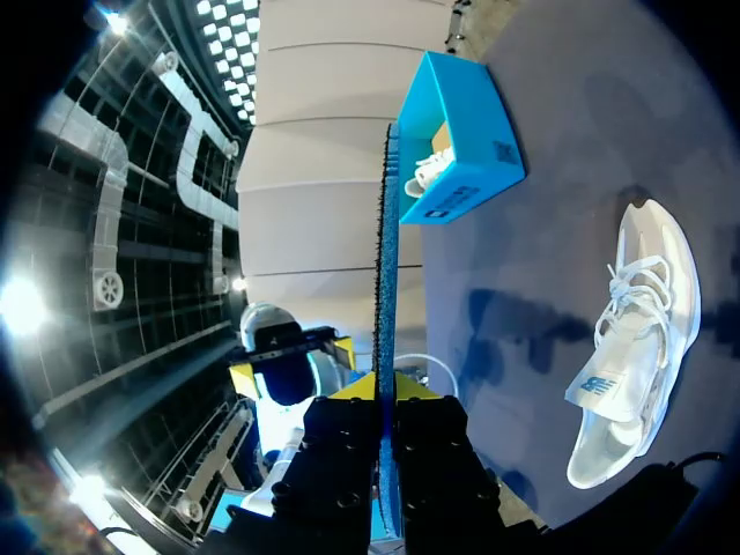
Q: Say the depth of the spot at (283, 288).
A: around 1.8 m
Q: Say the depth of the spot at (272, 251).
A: around 1.7 m
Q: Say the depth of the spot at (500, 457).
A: around 0.4 m
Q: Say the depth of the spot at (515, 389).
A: around 0.4 m
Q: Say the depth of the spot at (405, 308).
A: around 2.1 m
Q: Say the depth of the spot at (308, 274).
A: around 1.8 m
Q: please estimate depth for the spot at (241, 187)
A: around 1.5 m
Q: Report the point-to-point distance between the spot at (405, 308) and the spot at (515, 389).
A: around 1.7 m
